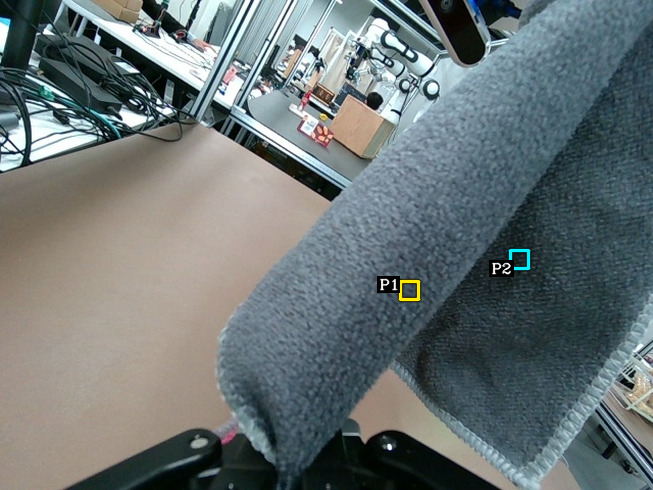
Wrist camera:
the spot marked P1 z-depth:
0.097m.
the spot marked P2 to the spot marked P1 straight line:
0.072m.
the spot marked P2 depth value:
0.147m.
